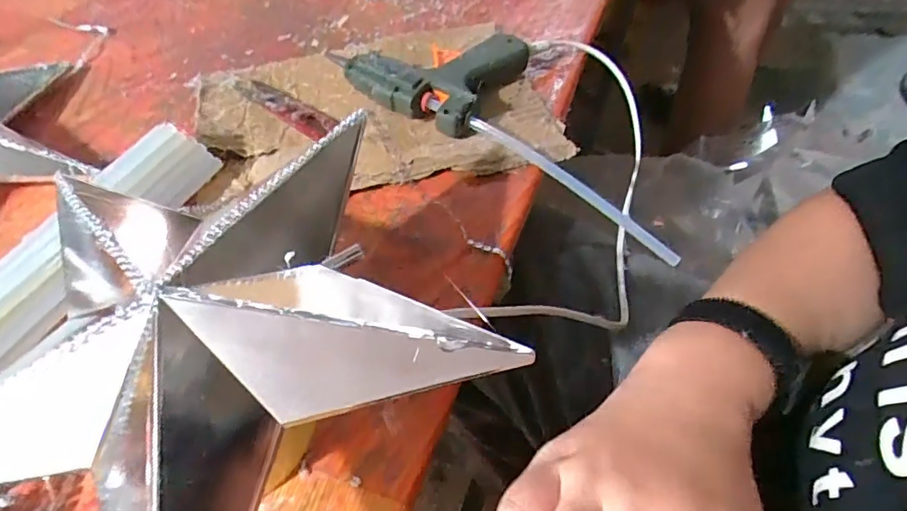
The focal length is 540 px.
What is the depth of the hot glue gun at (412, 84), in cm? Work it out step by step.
Edge pixels: (344, 76), (530, 49)
Real span ≈ 14.9 cm
Span in pixels = √((530 - 344)² + (76 - 49)²) = 188 px
Distance = focal length × real span / span in pixels = 540 × 14.9 / 188 = 42.8 cm
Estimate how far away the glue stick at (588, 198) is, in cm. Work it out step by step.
Edge pixels: (472, 118), (680, 261)
Real span ≈ 17.3 cm
Span in pixels = √((680 - 472)² + (261 - 118)²) = 252 px
Distance = focal length × real span / span in pixels = 540 × 17.3 / 252 = 37.1 cm
